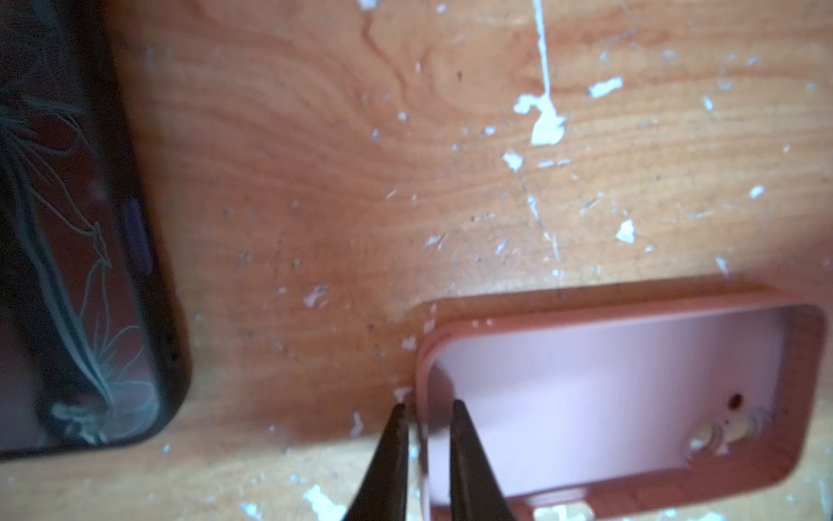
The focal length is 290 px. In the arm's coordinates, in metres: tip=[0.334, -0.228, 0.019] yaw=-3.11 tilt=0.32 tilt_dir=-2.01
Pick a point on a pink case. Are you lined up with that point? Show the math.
Pink case: pixel (637, 407)
Going straight down, the gripper lands at: (419, 411)
Offset right in the picture ≈ 0.083 m
Offset up in the picture ≈ -0.009 m
Picture right, in the arm's axes = (cos(yaw), sin(yaw)) = (cos(-3.11), sin(-3.11)) = (-1.000, -0.032)
Picture up, in the arm's axes = (-sin(yaw), cos(yaw)) = (0.032, -1.000)
Move = offset right × picture right + offset up × picture up = 0.083 × (-1.000, -0.032) + (-0.009) × (0.032, -1.000) = (-0.083, 0.006) m
Target = tip + move = (0.334, -0.228) + (-0.083, 0.006) = (0.251, -0.222) m
Length of the move = √((-0.083)² + 0.006²) = 0.083 m
Lined up (within 0.02 m)? 0.083 ≥ 0.02, so no
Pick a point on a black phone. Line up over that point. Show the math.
Black phone: pixel (93, 361)
Going straight down, the gripper lands at: (419, 411)
Offset right in the picture ≈ -0.083 m
Offset up in the picture ≈ 0.029 m
Picture right, in the arm's axes = (cos(yaw), sin(yaw)) = (cos(-3.11), sin(-3.11)) = (-1.000, -0.032)
Picture up, in the arm's axes = (-sin(yaw), cos(yaw)) = (0.032, -1.000)
Move = offset right × picture right + offset up × picture up = -0.083 × (-1.000, -0.032) + 0.029 × (0.032, -1.000) = (0.084, -0.026) m
Target = tip + move = (0.334, -0.228) + (0.084, -0.026) = (0.418, -0.254) m
Length of the move = √(0.084² + (-0.026)²) = 0.088 m
Lined up before moving (within 0.02 m)? 0.088 ≥ 0.02, so no
